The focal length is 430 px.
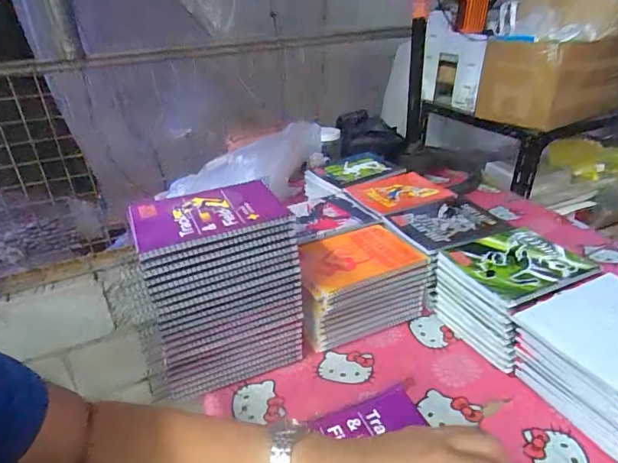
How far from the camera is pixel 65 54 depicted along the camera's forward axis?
1.044 meters

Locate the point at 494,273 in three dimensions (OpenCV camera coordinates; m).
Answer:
(0.288, 0.066, 0.668)

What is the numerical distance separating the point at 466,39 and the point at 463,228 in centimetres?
71.3

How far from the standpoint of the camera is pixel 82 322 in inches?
51.22

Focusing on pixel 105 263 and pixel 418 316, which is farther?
pixel 105 263

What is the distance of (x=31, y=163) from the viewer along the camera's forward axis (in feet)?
3.639

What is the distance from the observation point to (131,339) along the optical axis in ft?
4.515

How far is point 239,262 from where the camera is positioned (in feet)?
1.841

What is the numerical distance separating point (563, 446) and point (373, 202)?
1.780 feet

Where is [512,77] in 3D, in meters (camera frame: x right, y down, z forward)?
(0.507, -0.384, 1.076)

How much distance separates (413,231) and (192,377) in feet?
1.494

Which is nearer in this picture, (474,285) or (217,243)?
(217,243)

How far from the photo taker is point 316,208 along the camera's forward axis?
0.903 metres

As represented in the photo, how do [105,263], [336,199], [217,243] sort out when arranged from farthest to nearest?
1. [105,263]
2. [336,199]
3. [217,243]

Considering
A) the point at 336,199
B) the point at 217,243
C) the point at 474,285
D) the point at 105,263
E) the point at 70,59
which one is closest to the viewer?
the point at 217,243

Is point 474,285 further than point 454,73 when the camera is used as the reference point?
No

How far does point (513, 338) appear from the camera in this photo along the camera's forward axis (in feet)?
1.986

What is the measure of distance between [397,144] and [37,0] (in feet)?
3.299

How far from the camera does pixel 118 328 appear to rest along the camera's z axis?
138.2 cm

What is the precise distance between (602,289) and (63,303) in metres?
1.331

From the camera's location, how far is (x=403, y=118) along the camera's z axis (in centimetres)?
170.4

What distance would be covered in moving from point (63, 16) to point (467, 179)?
1129 mm

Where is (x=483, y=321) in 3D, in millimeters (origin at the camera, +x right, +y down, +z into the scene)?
(262, 136, 649)
